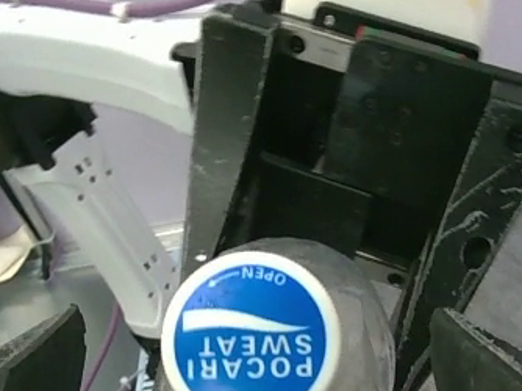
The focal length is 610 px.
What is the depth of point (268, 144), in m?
0.207
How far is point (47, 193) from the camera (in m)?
0.482
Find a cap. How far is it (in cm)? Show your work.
Position in the image: (249, 332)
Edges: (161, 342), (339, 342)
Size in pixels = 339 - 161 = 178 px
Physical size ≈ 2.8 cm
Depth = focal length · physical size / size in pixels = 610 · 2.8 / 178 = 9.6 cm
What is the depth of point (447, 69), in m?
0.166
